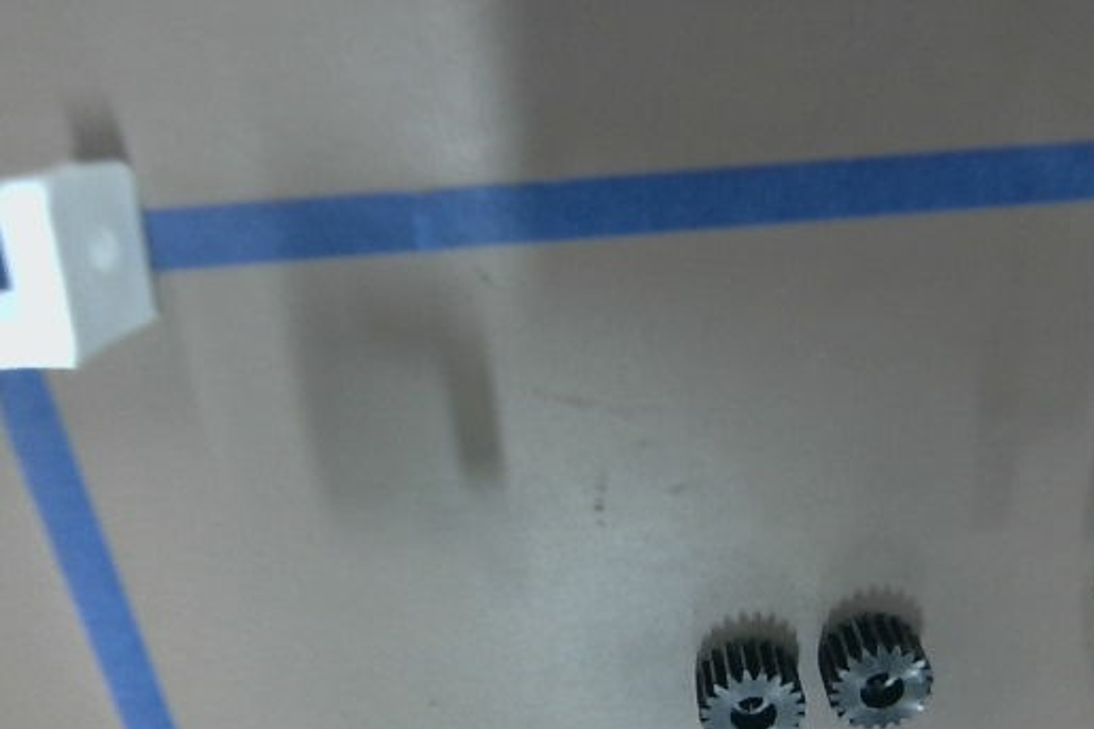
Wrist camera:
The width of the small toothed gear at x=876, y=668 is 2.1 centimeters.
